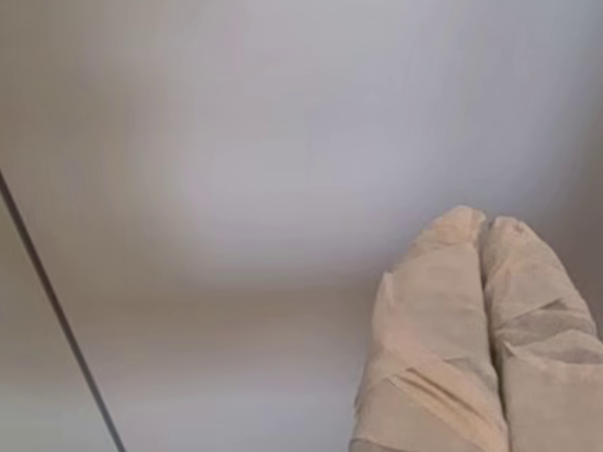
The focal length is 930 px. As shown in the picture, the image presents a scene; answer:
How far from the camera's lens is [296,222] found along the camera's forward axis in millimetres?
508

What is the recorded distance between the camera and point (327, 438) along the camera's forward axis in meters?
0.678

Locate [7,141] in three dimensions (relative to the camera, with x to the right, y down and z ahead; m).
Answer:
(-0.133, -0.038, 0.446)

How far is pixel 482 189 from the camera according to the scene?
50.6cm

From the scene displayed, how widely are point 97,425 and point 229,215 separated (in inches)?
8.34

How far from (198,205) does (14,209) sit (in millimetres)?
90

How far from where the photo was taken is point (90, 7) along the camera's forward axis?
401mm

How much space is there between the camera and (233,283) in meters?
0.537

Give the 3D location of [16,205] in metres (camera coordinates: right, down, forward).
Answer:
(-0.138, -0.010, 0.474)

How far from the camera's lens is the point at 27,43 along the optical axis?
1.345ft

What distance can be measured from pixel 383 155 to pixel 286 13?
0.099m

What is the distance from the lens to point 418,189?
0.501 m

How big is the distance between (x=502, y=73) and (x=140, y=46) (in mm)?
171

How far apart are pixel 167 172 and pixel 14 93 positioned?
81 mm

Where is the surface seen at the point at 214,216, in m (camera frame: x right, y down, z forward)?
(-0.044, -0.005, 0.497)

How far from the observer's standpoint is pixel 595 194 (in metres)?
0.519

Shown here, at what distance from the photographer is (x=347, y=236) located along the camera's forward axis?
1.707ft

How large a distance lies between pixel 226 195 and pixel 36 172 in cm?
9.3
